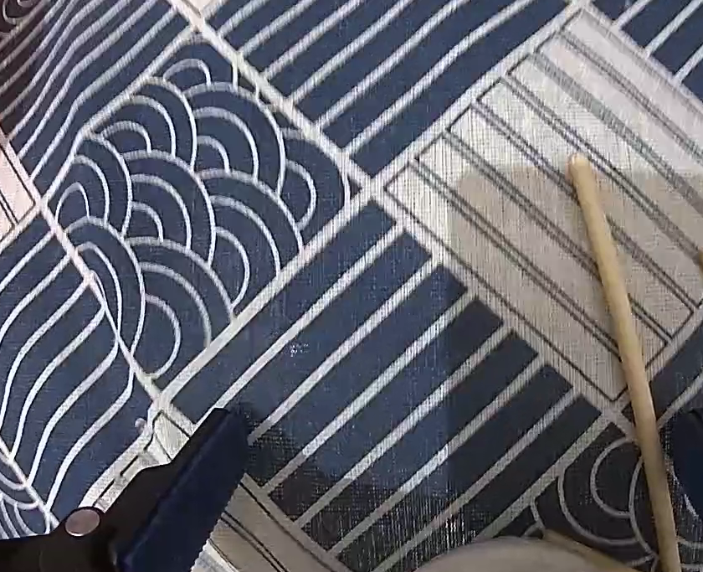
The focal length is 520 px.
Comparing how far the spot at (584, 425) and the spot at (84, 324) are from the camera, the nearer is the spot at (584, 425).
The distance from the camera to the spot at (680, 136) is 10.2cm.
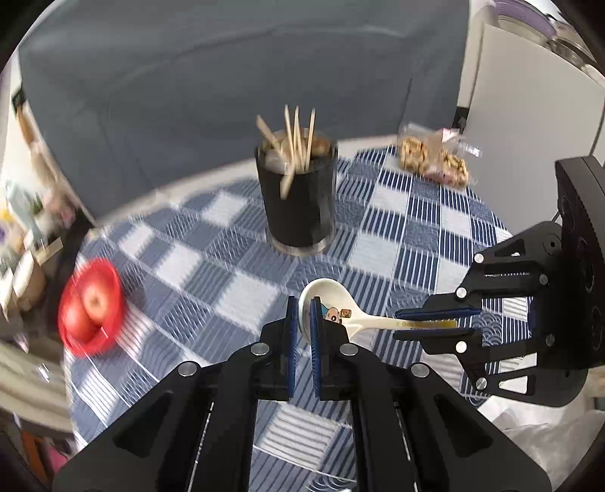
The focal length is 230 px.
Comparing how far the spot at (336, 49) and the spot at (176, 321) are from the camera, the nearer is the spot at (176, 321).
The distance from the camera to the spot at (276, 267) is 36.0cm.
